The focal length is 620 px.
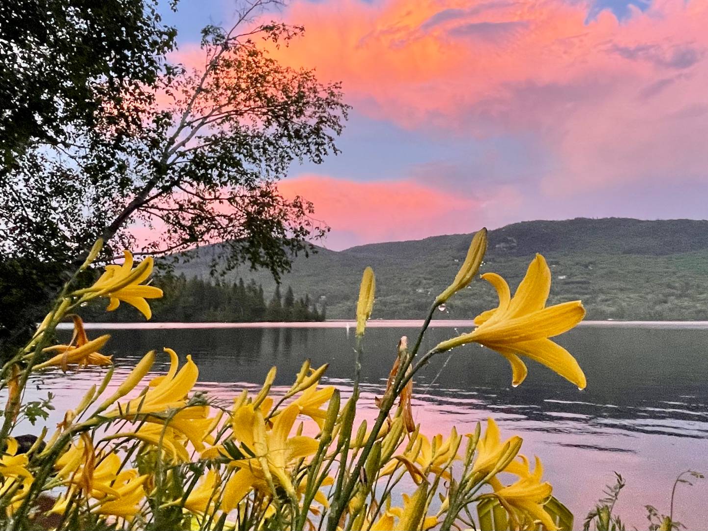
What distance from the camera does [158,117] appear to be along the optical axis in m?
10.8

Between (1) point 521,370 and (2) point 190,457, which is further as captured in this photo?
(2) point 190,457

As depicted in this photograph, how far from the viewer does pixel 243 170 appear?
1203cm

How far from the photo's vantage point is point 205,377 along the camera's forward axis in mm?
34958

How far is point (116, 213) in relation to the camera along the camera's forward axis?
11943mm

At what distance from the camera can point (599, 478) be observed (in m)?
17.4

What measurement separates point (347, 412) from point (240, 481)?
9.2 inches

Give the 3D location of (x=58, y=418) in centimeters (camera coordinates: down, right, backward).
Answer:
(339, -654, -1404)

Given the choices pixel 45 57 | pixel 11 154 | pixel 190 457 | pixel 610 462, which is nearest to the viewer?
pixel 190 457

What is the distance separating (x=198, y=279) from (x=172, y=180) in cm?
5762

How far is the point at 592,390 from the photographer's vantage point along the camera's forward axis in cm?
3918

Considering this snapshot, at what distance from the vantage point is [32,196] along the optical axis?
970 cm

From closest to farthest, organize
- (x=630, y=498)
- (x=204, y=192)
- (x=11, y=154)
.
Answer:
(x=11, y=154)
(x=204, y=192)
(x=630, y=498)

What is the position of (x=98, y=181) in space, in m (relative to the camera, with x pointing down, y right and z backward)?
(-1.49, -4.49, -11.12)

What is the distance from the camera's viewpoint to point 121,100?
1046 cm

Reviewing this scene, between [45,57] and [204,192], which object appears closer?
[45,57]

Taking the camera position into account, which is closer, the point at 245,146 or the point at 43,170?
the point at 43,170

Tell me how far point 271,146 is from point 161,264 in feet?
12.9

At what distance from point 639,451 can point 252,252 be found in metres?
17.8

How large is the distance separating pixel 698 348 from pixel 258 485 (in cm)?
8468

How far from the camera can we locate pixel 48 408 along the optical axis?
1.06 meters

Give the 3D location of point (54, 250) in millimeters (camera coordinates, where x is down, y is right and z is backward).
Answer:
(-213, -4320, -9174)

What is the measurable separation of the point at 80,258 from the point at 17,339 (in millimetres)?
1433
